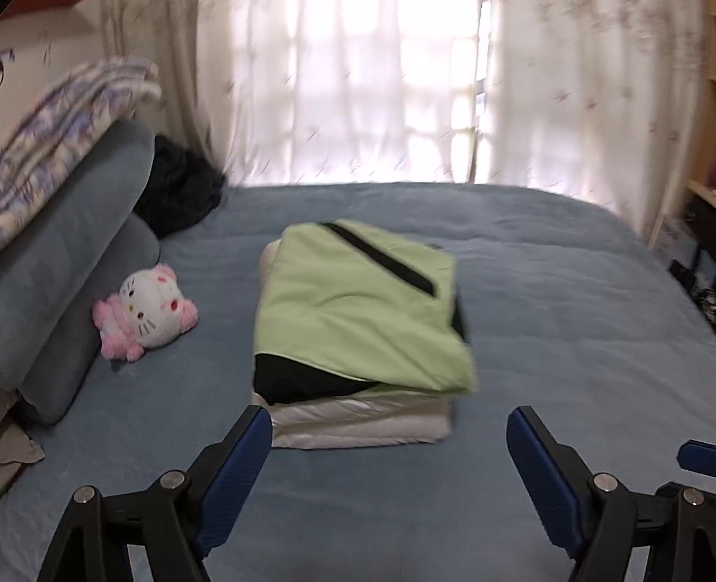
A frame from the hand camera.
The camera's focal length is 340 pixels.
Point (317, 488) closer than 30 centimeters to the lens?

No

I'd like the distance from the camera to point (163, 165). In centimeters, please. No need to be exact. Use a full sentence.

Point (163, 165) is at a depth of 101 centimeters.

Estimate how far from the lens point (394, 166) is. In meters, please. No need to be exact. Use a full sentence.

The distance between the lens and point (394, 166) is 1.23 meters.

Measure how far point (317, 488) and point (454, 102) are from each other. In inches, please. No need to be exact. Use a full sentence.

The distance separating point (317, 488) and point (454, 102) is roughly 47 inches.

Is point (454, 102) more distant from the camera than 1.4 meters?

No

